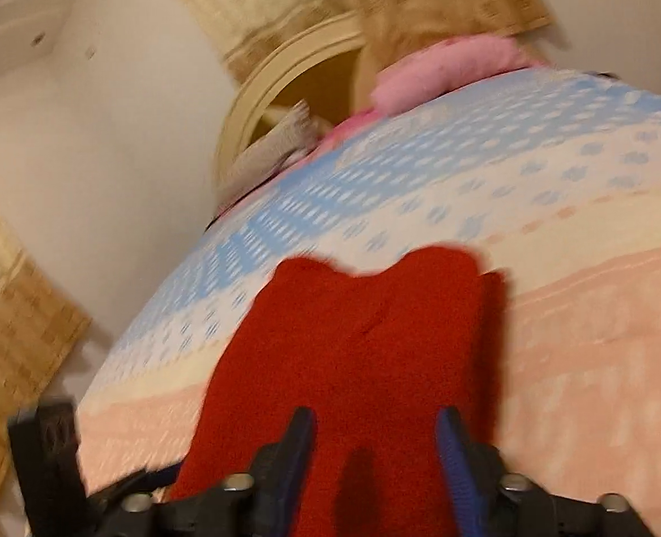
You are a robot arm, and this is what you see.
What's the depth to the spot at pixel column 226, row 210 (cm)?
164.3cm

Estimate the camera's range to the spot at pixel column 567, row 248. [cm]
19.4cm

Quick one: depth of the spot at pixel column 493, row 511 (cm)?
5.6cm

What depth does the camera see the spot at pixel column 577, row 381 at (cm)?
12.5cm

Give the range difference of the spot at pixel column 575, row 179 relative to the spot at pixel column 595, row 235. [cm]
6.2cm

